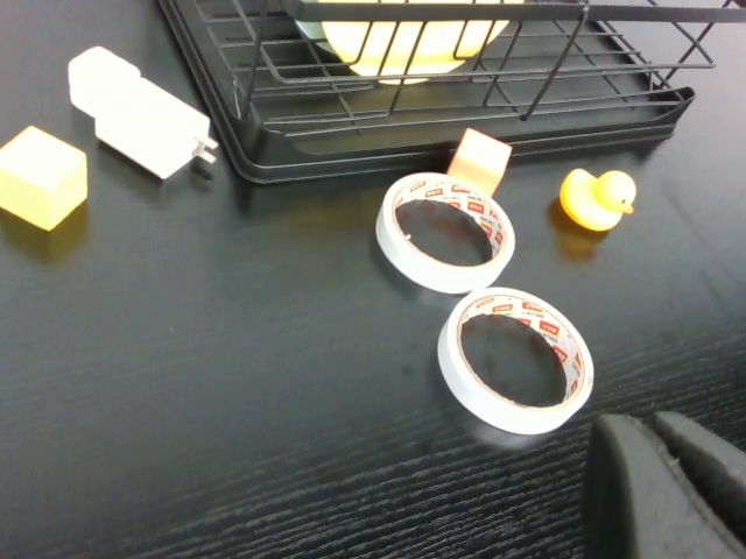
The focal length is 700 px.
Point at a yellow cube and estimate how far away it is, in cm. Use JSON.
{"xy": [42, 169], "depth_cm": 39.4}
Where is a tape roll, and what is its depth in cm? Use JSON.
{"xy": [434, 274], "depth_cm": 45.2}
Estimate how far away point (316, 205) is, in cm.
48.1
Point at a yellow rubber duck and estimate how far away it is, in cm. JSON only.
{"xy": [597, 203], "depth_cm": 52.9}
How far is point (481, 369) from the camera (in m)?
0.43
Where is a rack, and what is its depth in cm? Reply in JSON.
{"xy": [618, 101], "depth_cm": 66.3}
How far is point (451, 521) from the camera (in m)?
0.36
